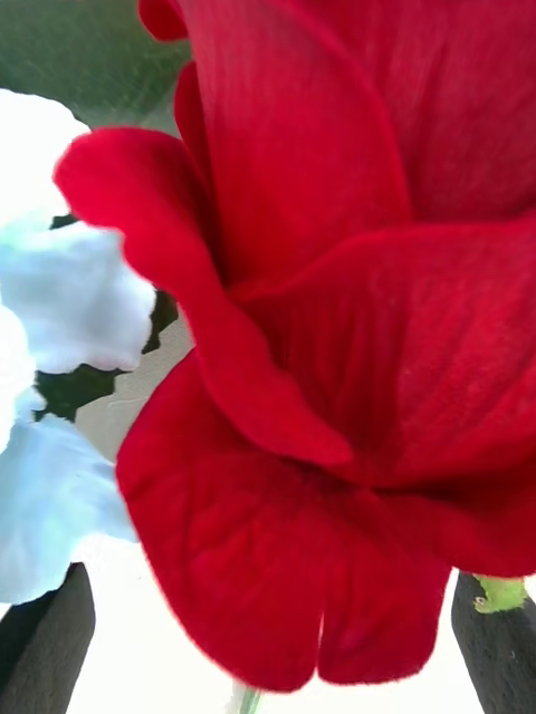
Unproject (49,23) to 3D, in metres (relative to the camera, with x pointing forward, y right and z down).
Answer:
(0.080, -0.039, -0.062)

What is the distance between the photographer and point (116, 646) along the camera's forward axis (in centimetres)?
12.9

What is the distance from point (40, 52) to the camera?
0.270ft

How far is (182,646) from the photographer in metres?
0.129

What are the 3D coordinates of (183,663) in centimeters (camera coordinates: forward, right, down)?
(13.1, -2.4, 9.2)

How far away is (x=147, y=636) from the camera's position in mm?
128

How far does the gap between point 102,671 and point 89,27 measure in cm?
16.6

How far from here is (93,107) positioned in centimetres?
8.6

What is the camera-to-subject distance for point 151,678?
133 millimetres

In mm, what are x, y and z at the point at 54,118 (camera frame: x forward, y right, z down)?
(86, -41, -47)

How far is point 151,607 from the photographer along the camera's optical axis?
0.408 ft

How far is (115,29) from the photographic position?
0.080m

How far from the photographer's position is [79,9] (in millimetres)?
79
